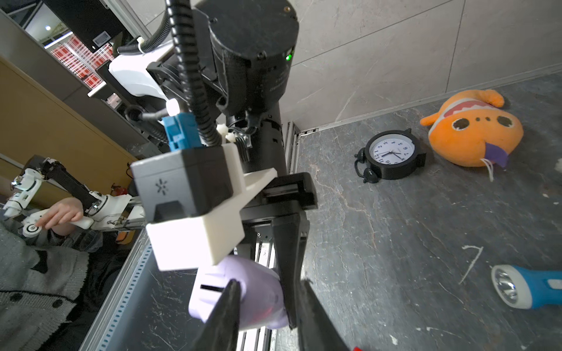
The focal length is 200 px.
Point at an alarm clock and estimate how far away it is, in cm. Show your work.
Pixel: (393, 155)
Opposite edges: (376, 134), (398, 178)
Apparent span = √((398 - 376)² + (178 - 134)²) = 49 px
True span ≈ 10.8 cm
Depth = focal length × true span / apparent span = 200 × 10.8 / 49 = 44.1 cm
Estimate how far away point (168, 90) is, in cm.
20.3
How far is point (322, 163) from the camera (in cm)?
54.9
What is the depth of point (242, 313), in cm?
9.8
